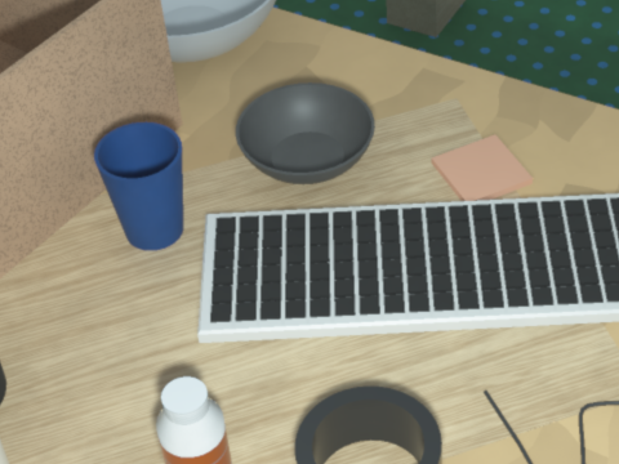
How much farther the bowl at (304, 132) is than the surface at (591, 456) from the camera: 257 mm.
From where the picture was taken, the keyboard at (427, 268) is about 1107 mm away.
From the lens, the surface at (325, 65) is about 1316 mm away.
Of the surface at (40, 182) and the surface at (466, 14), the more distant from the viewpoint is the surface at (466, 14).
Relative to the camera, the surface at (253, 329) sits at a depth of 1077 mm.
The estimated depth of the surface at (265, 241) from the camera is 1136 mm.
